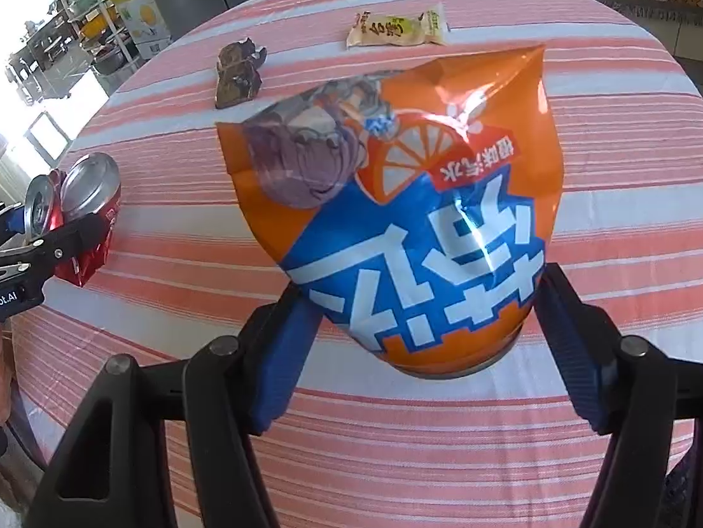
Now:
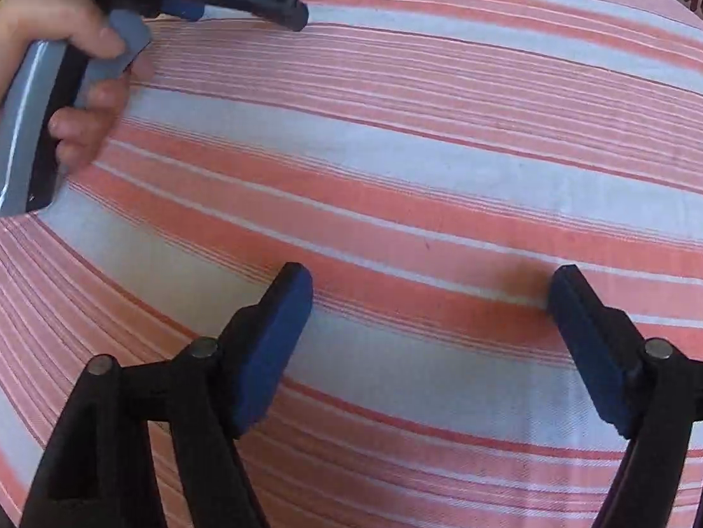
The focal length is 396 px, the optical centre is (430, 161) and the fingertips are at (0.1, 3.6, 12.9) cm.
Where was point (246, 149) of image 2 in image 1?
[229, 241]
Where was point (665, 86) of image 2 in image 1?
[575, 98]
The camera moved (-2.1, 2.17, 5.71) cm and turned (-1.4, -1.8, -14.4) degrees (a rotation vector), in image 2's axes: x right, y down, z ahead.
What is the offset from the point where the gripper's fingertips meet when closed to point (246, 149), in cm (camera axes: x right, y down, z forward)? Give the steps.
Match in image 1: (229, 241)
Lens distortion: too large to triangulate
Depth by eye ≈ 16.4 cm
Right of the camera ≈ -8.3 cm
Down from the camera ≈ -0.5 cm
From the fingertips = (right, down, depth) − fingertips = (-8.3, -0.5, 16.4) − (0.1, 3.6, 12.9) = (-8.4, -4.1, 3.5) cm
If I closed now, would that point be between the fingertips? no
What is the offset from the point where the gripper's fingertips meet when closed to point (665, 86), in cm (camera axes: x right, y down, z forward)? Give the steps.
Match in image 1: (575, 98)
Lens distortion: too large to triangulate
Depth by eye ≈ 20.1 cm
Right of the camera ≈ 13.9 cm
Down from the camera ≈ -4.4 cm
From the fingertips = (right, down, depth) − fingertips = (13.9, -4.4, 20.1) − (0.1, 3.6, 12.9) = (13.8, -8.0, 7.2) cm
If I closed now, would that point be between the fingertips? no
